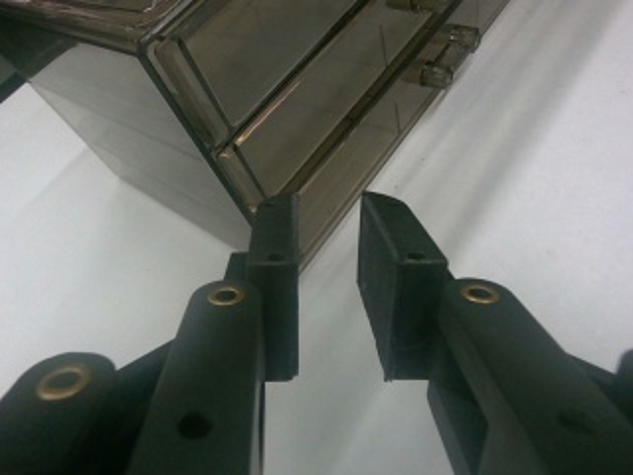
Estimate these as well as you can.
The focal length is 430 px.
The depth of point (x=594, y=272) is 14.2cm.
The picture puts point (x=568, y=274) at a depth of 14.4cm.
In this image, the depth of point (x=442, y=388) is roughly 7.6cm.
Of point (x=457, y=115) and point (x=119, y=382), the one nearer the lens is point (x=119, y=382).
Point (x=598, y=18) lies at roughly 20.3cm from the camera.
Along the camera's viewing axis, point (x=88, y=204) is 23.0cm out.
